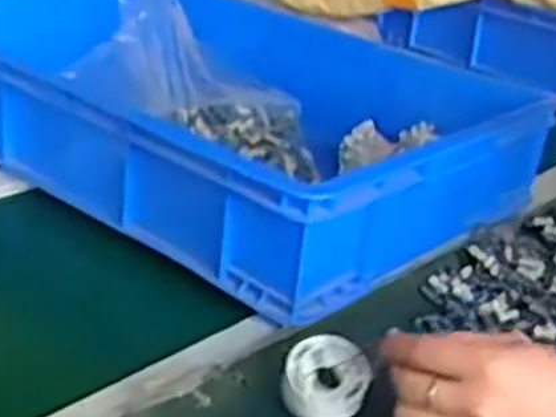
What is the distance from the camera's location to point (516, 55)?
1422 mm

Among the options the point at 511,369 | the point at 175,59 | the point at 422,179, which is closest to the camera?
the point at 511,369

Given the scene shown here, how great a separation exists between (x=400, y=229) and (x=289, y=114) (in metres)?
0.168

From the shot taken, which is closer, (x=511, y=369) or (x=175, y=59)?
(x=511, y=369)

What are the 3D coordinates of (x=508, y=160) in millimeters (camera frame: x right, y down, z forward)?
(228, -48, 949)

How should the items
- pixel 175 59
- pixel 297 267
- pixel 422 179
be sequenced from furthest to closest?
pixel 175 59 > pixel 422 179 > pixel 297 267

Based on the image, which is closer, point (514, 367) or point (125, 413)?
point (514, 367)

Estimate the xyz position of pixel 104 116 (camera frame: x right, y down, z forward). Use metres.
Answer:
(-0.150, -0.080, 0.819)

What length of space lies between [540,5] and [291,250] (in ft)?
2.558

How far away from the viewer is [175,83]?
3.219ft

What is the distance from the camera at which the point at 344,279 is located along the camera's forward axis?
2.538ft

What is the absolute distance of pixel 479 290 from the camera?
0.828 meters

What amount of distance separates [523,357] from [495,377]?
1.9 cm

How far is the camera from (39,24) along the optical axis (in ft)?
3.291

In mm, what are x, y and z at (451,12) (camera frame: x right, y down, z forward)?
(268, -302, 1470)

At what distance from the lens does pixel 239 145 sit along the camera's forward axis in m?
0.957

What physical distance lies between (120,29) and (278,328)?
0.430 metres

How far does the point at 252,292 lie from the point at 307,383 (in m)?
0.138

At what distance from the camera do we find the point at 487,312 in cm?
80.6

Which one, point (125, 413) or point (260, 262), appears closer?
point (125, 413)

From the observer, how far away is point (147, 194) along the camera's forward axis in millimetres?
810

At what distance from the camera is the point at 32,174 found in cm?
91.2

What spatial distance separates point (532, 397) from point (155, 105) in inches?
20.88
